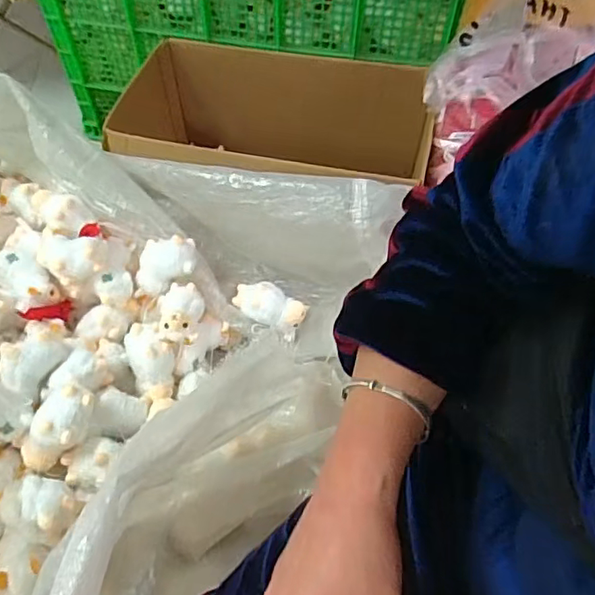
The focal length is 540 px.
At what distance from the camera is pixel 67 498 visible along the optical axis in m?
0.61

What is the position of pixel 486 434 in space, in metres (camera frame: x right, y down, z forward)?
(0.135, 0.100, 0.399)

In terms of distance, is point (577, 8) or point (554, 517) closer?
point (554, 517)

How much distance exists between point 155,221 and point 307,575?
0.70 m

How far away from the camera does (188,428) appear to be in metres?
0.54

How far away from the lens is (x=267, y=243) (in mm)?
877

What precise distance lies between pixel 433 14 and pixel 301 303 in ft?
1.74

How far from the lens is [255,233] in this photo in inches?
34.23

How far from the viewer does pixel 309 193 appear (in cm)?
79.1

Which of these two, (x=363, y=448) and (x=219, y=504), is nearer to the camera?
(x=363, y=448)

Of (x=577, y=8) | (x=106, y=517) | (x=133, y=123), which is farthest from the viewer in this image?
(x=133, y=123)

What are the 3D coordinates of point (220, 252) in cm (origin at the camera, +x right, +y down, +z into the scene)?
(-14.0, -7.8, 94.6)

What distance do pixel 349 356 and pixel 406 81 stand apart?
74.1 centimetres

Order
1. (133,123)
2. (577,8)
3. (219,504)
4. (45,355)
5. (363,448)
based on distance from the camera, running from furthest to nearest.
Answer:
(133,123), (577,8), (45,355), (219,504), (363,448)

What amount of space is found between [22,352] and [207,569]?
376 mm

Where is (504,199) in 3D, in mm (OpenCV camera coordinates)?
(129, -62, 351)

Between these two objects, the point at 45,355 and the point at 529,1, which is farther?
the point at 529,1

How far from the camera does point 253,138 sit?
1045mm

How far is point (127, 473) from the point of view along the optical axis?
0.47 m

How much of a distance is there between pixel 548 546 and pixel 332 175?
593mm

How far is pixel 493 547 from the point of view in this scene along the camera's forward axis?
1.268 feet

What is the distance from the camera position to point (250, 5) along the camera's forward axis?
0.96 m

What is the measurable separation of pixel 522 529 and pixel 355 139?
832 millimetres
